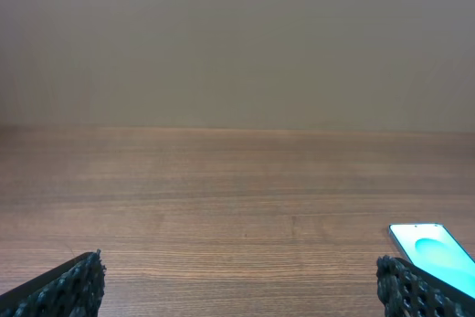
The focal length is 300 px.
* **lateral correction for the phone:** 209 millimeters right
